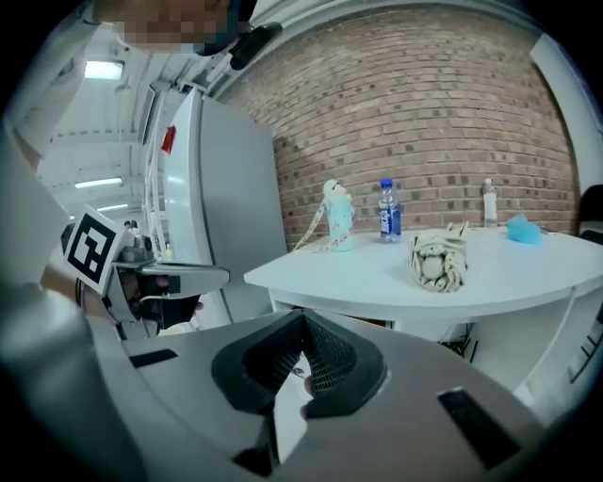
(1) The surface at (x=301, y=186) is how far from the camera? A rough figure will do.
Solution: approx. 34 inches
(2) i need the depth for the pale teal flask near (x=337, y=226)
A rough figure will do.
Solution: approx. 16 inches
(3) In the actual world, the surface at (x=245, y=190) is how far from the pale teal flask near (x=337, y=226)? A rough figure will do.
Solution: approx. 19 inches
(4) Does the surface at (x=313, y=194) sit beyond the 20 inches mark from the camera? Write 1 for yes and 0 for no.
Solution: 1
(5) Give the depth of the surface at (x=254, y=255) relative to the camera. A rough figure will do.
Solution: approx. 27 inches
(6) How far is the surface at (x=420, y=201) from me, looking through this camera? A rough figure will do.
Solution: approx. 22 inches
